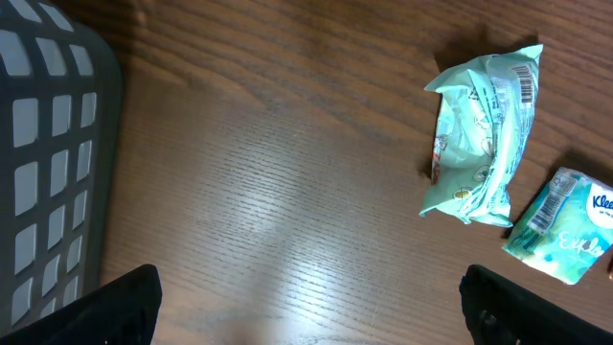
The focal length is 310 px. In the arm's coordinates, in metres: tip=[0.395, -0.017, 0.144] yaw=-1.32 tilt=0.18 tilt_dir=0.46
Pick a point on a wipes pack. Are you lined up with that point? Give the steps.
Wipes pack: pixel (488, 87)
Where the gripper would land: (315, 162)
Offset right in the picture ≈ 0.103 m
Offset up in the picture ≈ 0.058 m
Picture right, in the arm's axes = (cos(yaw), sin(yaw)) = (cos(-1.32), sin(-1.32)) = (0.248, -0.969)
Picture up, in the arm's axes = (-sin(yaw), cos(yaw)) = (0.969, 0.248)
Move = offset right × picture right + offset up × picture up = 0.103 × (0.248, -0.969) + 0.058 × (0.969, 0.248) = (0.082, -0.085) m
Target = tip + move = (0.395, -0.017) + (0.082, -0.085) = (0.477, -0.102) m
Distance to move = √(0.082² + (-0.085)²) = 0.118 m
Lined up (within 0.02 m)? 0.118 ≥ 0.02, so no
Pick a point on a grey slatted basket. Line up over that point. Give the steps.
Grey slatted basket: pixel (60, 72)
Where the gripper would land: (315, 162)
Offset right in the picture ≈ -0.131 m
Offset up in the picture ≈ 0.065 m
Picture right, in the arm's axes = (cos(yaw), sin(yaw)) = (cos(-1.32), sin(-1.32)) = (0.248, -0.969)
Picture up, in the arm's axes = (-sin(yaw), cos(yaw)) = (0.969, 0.248)
Move = offset right × picture right + offset up × picture up = -0.131 × (0.248, -0.969) + 0.065 × (0.969, 0.248) = (0.030, 0.143) m
Target = tip + move = (0.395, -0.017) + (0.030, 0.143) = (0.425, 0.126) m
Distance to move = √(0.030² + 0.143²) = 0.146 m
Lined up already (within 0.02 m)? 0.146 ≥ 0.02, so no
